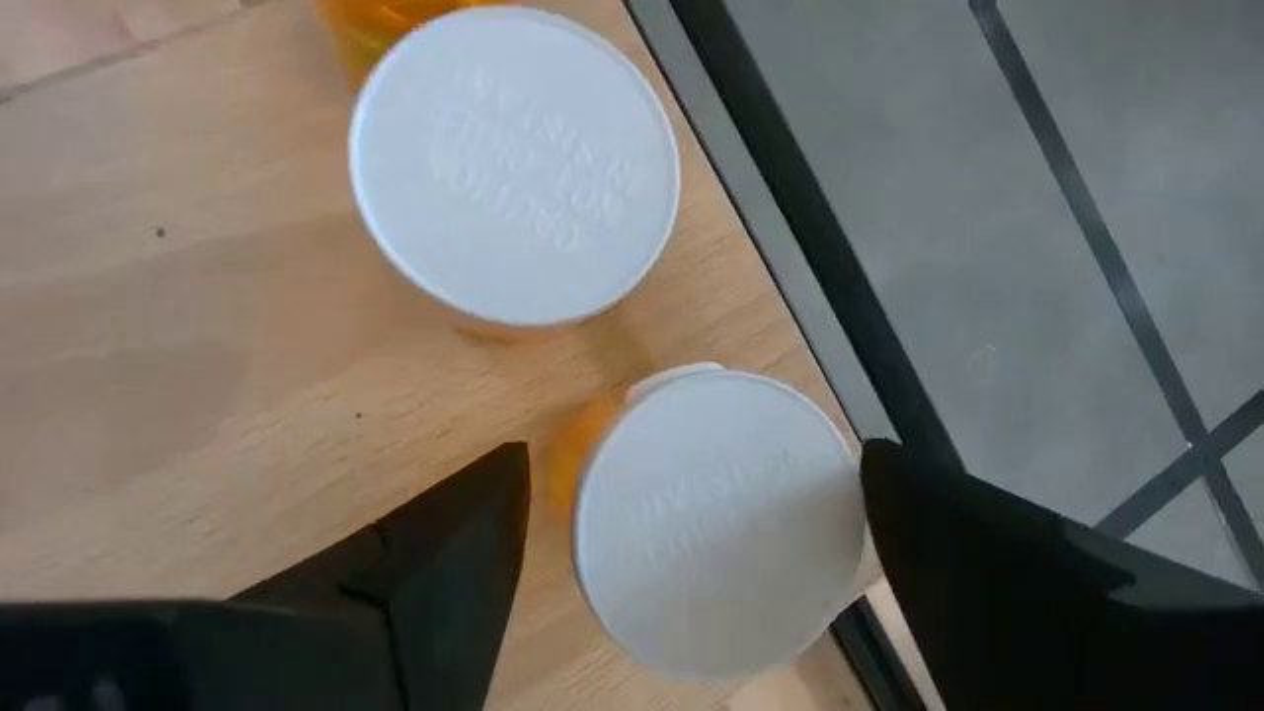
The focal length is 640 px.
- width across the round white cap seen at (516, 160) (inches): 1.8
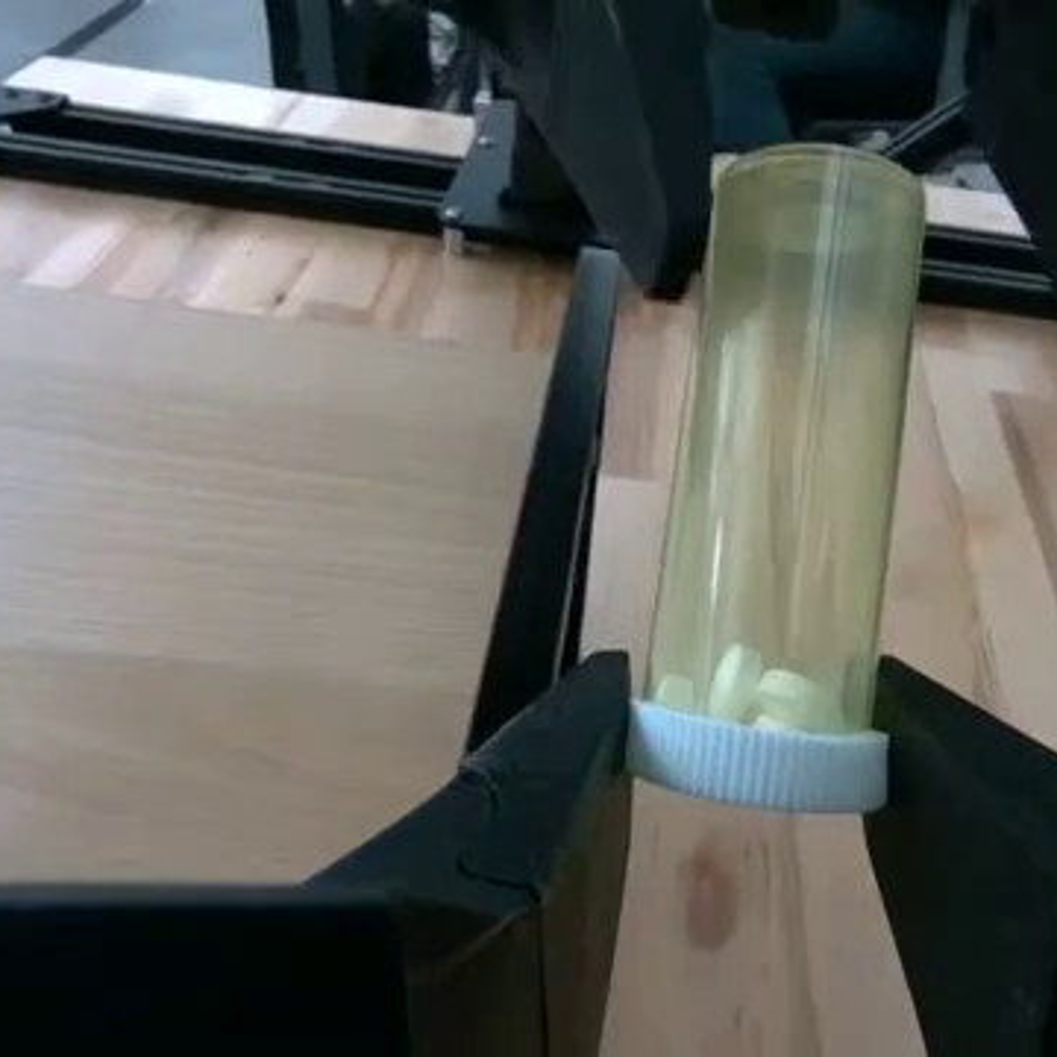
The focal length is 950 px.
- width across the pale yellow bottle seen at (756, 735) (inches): 0.9
